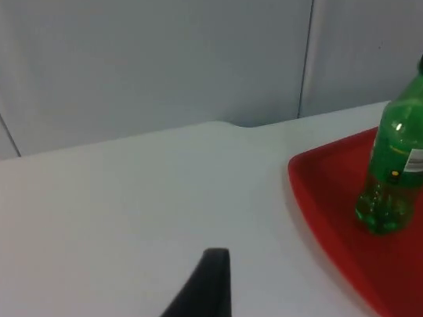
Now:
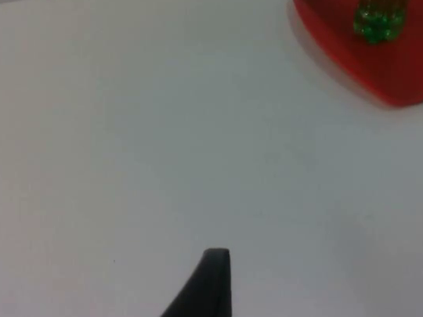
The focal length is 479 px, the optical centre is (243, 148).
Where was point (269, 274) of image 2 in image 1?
out of view
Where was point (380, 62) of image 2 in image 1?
[386, 263]
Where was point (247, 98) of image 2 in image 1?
[239, 314]
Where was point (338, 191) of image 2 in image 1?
out of view
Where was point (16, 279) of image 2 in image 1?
out of view
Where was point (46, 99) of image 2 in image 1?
[6, 314]
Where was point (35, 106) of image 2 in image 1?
out of view
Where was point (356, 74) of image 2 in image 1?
[361, 289]
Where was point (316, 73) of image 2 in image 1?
[315, 276]
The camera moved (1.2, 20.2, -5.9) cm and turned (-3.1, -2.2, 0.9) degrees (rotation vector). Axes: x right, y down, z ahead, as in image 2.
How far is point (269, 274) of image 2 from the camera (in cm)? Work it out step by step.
Match in image 1: out of view, so can't triangulate
Depth by eye ≈ 41.6 cm
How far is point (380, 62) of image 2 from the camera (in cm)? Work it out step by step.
Match in image 1: (386, 263)
Lens distortion: small
Corrected for the turn = (386, 263) rotated by (3.1, 2.2, -0.9) degrees = (406, 235)
Shift in y = 235 − 62 = 173 px
Pixels from centre = 235 − 148 = 87 px
Depth = (focal length × move down − pixels from centre × move ahead) ÷ shift = (479 × 20.2 − 87 × (-5.9)) ÷ 173 = (9675.8 − (-513.3)) ÷ 173 = 10189.1 ÷ 173 = 58.9 cm
